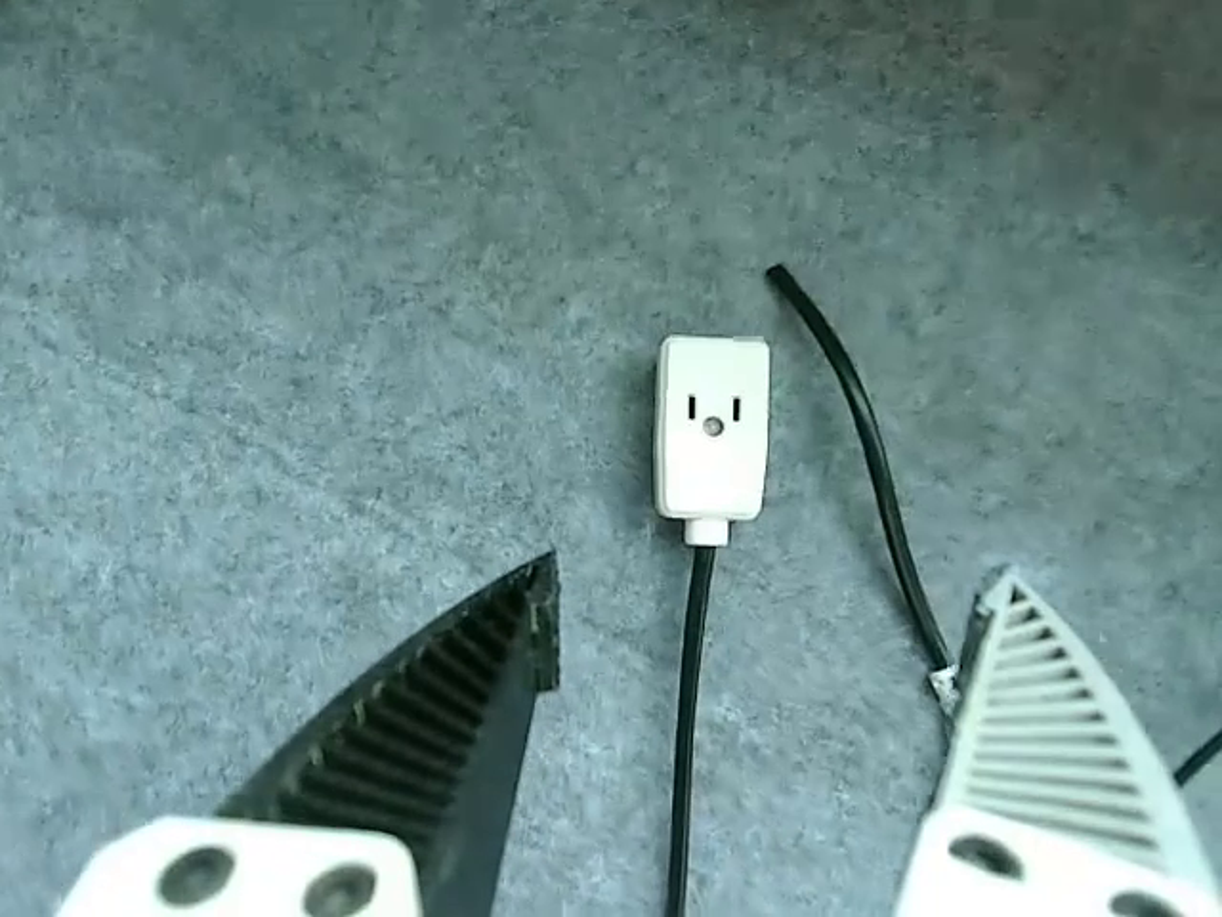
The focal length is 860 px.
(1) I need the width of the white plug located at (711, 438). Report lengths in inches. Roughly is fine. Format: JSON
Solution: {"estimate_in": 1}
